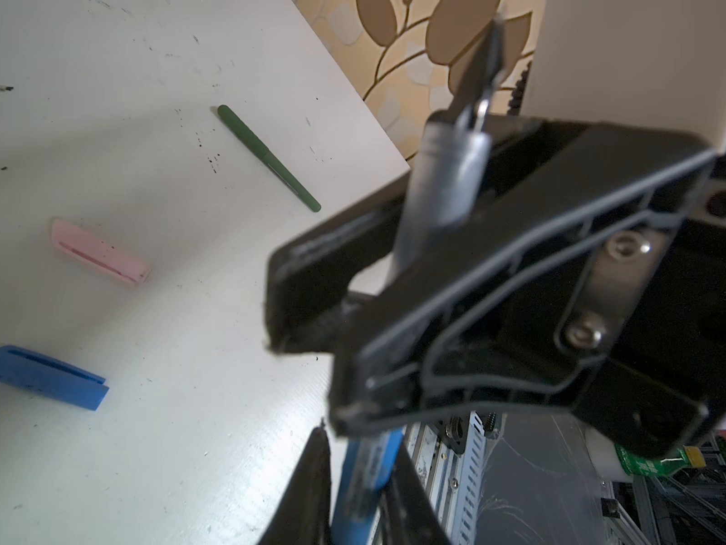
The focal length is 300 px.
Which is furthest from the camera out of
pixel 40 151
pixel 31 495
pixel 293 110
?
pixel 293 110

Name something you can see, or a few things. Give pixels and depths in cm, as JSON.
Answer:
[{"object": "dark green pen", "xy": [269, 157], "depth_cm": 32.5}, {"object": "blue stick pen", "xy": [366, 475], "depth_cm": 6.7}, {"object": "pink plastic cap", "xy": [101, 253], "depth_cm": 20.0}, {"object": "short blue plastic cap", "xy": [40, 378], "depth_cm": 16.0}]

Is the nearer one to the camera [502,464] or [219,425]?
[219,425]

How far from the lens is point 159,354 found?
20.7 cm

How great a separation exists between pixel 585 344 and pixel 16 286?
27.2cm

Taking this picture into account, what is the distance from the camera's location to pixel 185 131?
278 millimetres

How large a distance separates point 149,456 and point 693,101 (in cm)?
27.8

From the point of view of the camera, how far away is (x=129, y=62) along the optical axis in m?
0.264

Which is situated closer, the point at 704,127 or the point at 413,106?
the point at 704,127

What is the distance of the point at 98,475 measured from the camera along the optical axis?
168 mm

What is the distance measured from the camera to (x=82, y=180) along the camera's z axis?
211 mm

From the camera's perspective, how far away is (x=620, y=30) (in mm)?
78

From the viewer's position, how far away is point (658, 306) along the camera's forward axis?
0.237 ft

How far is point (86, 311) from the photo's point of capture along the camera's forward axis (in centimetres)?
18.9

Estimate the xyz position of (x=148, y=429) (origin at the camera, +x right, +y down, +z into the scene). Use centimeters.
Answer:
(-13.6, 9.3, 18.9)

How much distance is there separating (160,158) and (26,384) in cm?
17.6

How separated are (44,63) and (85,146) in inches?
2.60

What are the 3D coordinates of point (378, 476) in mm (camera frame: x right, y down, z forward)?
(3, 43, 68)
